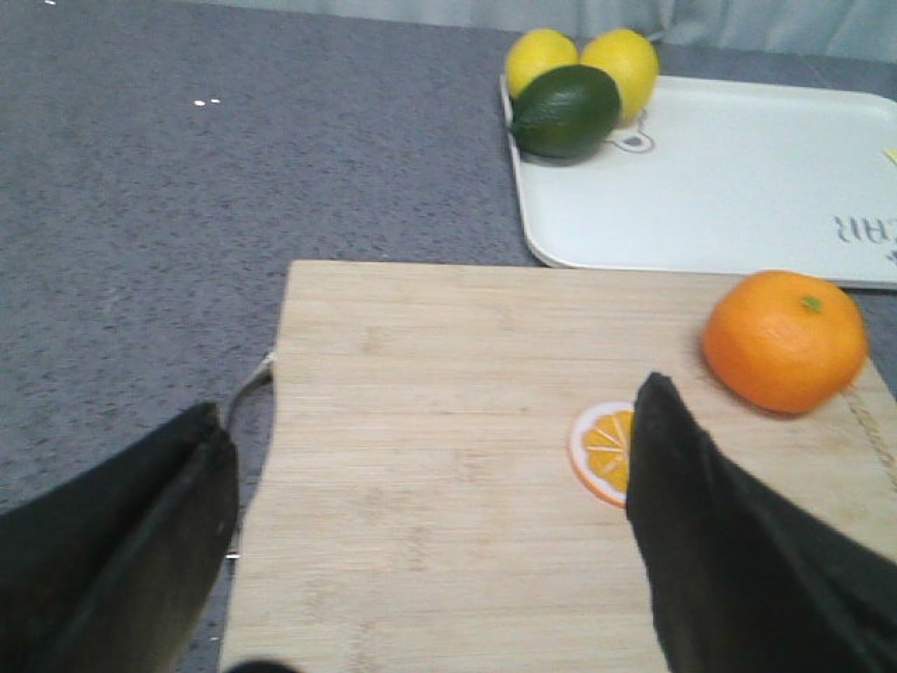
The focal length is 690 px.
(1) How far back from the lens is the orange located at (784,341) (cm)? Just the number.
Solution: 33.1
(2) What's the minimum gripper opening that fits around the orange located at (784,341) (cm)? Just the number.
Solution: 7.2
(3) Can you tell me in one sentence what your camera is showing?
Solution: Dark gripper fingers reach over a light wooden board holding an orange fruit and a flat orange-slice piece, with a white tray behind it and two yellow fruits and a dark green one at the tray's corner.
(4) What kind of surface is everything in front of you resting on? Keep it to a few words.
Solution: A dark grey speckled surface
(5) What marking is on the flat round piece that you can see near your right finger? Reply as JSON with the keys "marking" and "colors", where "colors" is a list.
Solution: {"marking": "citrus slice segments", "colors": ["orange", "white"]}
